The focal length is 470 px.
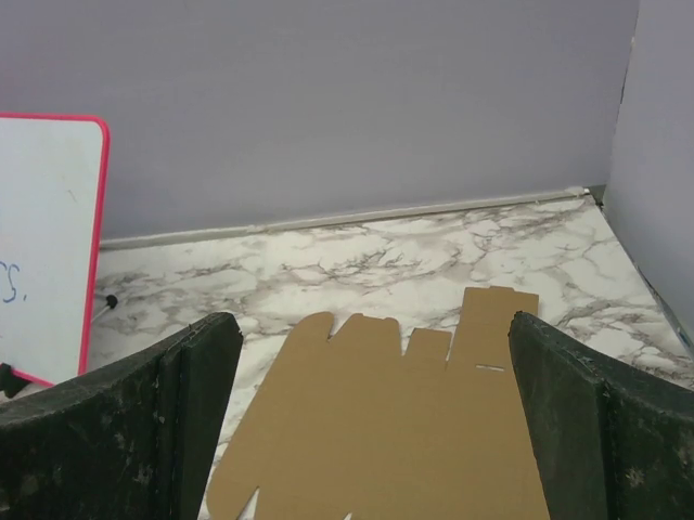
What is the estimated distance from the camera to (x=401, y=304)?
57.8cm

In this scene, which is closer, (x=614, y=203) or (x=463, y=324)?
(x=463, y=324)

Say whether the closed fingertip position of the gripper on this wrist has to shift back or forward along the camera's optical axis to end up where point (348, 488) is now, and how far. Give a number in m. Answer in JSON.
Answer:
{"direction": "forward", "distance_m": 0.271}

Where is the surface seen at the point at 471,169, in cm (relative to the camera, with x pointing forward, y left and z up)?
(69.9, -18.8, 13.7)

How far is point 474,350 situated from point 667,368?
19.3 cm

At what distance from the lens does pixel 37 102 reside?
669 mm

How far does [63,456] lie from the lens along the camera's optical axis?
0.243 feet

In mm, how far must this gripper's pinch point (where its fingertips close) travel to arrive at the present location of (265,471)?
359

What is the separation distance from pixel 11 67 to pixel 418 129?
534 mm

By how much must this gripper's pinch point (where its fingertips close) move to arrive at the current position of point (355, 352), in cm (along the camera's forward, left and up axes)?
(38.6, -0.2, -8.5)

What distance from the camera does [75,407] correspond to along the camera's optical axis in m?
0.08

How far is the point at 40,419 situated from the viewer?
0.234 ft

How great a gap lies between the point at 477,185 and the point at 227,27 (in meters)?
0.41

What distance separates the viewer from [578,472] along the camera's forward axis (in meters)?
0.09

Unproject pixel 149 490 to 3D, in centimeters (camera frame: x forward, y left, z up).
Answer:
(9.8, 4.0, -4.7)

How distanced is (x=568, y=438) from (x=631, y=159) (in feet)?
2.08

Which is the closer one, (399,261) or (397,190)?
(399,261)

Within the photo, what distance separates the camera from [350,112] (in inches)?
25.59

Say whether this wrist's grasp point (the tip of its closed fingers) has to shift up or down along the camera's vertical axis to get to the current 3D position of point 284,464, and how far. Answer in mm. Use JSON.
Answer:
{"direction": "down", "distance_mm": 174}

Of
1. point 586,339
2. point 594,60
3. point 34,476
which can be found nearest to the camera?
point 34,476

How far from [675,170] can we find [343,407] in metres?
0.46

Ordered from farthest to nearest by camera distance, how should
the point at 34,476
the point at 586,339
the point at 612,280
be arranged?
1. the point at 612,280
2. the point at 586,339
3. the point at 34,476

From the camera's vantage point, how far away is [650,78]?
535mm

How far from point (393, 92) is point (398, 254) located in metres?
0.22

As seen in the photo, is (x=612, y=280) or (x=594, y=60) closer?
(x=612, y=280)

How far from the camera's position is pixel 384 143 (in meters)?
0.68

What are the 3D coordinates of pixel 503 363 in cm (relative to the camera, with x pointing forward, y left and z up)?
(48.5, -16.6, -11.0)
